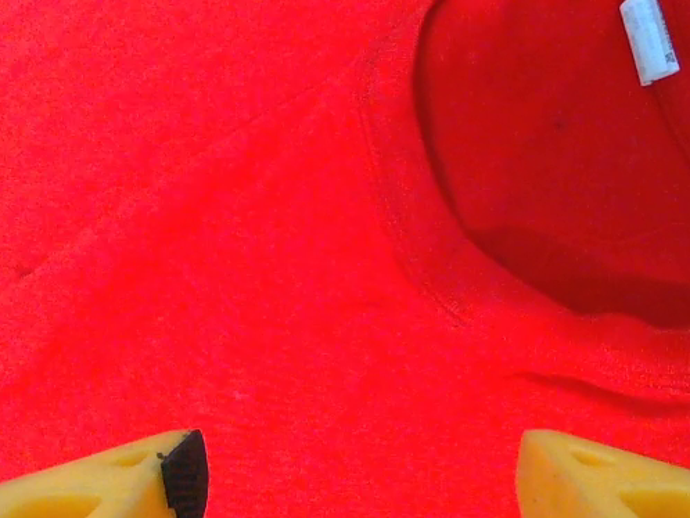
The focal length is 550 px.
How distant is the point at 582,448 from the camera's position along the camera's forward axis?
3.21 inches

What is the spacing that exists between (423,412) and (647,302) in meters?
0.075

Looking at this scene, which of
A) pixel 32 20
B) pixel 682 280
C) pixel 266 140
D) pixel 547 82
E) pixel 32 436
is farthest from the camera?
pixel 32 20

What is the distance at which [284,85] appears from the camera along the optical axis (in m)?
0.213

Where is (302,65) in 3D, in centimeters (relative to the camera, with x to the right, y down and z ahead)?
(-1.6, -7.5, 21.1)

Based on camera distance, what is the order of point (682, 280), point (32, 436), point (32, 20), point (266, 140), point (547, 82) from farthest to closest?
point (32, 20), point (32, 436), point (266, 140), point (547, 82), point (682, 280)

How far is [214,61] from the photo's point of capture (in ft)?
0.749

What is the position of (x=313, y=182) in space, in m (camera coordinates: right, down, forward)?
(-0.011, -0.028, 0.200)

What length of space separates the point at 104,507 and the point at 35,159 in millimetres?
245

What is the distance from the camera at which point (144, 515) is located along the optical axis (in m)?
0.072

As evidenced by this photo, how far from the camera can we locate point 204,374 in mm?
209

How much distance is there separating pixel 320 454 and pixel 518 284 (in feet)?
0.285

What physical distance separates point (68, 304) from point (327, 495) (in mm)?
138

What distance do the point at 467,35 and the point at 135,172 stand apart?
0.148 m

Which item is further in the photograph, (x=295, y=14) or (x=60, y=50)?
(x=60, y=50)

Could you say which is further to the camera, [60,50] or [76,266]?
[60,50]

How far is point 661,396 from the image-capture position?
15.0cm

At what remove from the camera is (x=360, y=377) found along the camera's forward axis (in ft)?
0.605

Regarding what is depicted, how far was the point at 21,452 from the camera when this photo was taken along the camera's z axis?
24.6 centimetres

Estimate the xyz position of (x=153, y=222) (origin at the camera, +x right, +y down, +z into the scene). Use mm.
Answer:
(-79, -15, 225)

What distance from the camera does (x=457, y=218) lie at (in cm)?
17.9

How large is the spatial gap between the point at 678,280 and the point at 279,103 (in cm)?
15.1

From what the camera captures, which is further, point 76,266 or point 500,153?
point 76,266
